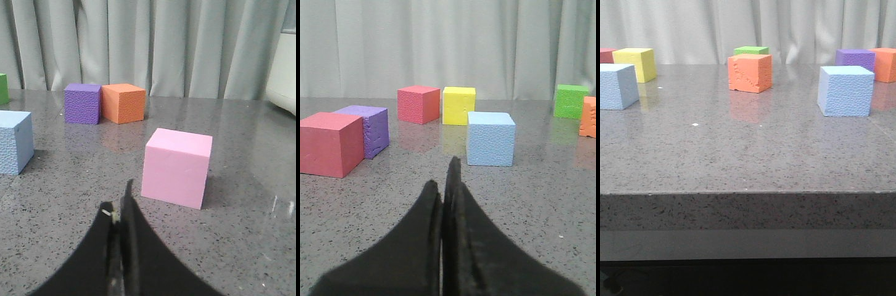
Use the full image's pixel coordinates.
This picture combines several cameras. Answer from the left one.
How far should the jaws open to grab the pink cube seen at (177, 166)? Measure in cm.
6.2 centimeters
Say the depth of the pink cube seen at (177, 166). Measure in cm.
29.8 centimeters
